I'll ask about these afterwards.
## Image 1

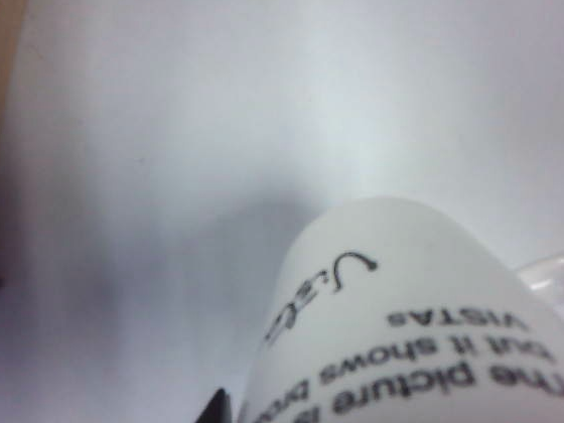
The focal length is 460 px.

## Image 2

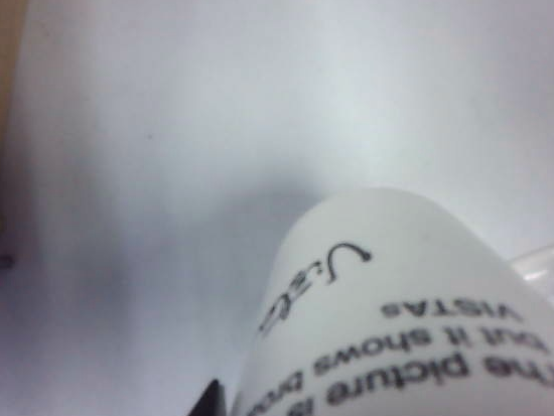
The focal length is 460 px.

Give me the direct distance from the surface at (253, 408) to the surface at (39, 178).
16.7 cm
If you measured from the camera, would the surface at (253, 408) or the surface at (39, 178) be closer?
The surface at (253, 408)
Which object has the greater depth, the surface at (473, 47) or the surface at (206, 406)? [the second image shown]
The surface at (473, 47)
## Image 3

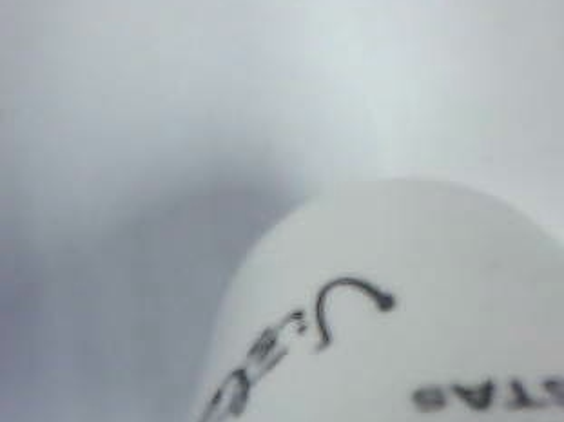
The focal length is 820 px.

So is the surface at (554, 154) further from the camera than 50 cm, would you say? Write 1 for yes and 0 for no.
0
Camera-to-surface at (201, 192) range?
21.3 cm
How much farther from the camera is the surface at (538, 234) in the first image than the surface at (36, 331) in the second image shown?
3.0 cm
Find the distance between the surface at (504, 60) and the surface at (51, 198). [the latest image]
12.7 cm
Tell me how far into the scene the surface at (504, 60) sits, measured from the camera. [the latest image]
22.8 cm
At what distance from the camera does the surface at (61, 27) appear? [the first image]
21.1 cm
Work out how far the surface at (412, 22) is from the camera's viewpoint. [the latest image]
22.5 cm
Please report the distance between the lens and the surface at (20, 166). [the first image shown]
20.4 cm
